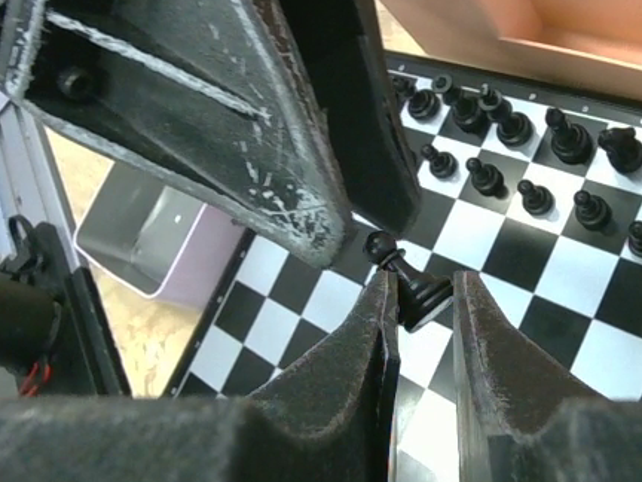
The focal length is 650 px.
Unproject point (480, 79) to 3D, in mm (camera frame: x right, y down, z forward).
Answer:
(92, -93, 359)

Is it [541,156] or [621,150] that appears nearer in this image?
[621,150]

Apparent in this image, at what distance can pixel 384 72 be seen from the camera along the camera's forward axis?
167mm

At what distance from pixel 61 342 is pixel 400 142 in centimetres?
42.3

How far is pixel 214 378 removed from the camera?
1.348ft

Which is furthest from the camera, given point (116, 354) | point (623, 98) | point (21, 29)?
point (116, 354)

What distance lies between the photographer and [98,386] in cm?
48.3

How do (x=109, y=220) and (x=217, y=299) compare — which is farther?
(x=109, y=220)

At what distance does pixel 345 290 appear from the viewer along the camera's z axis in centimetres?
37.1

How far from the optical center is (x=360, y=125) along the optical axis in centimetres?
16.9

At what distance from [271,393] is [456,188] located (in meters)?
0.280

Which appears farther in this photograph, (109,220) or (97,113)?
(109,220)

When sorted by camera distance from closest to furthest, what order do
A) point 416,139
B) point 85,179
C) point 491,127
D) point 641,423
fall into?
1. point 641,423
2. point 491,127
3. point 416,139
4. point 85,179

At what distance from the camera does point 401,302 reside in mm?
132

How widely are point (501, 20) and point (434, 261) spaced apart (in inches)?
5.15

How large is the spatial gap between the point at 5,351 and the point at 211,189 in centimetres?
41.6

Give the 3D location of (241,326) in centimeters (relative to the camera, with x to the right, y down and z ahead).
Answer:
(-4.7, 5.2, 41.1)

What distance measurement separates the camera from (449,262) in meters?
0.335

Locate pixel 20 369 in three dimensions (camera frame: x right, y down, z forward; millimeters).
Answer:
(-219, 94, 524)

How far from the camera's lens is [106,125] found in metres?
0.156

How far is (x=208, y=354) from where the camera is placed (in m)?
0.421

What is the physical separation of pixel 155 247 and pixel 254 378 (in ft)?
0.520

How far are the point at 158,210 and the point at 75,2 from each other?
376 millimetres
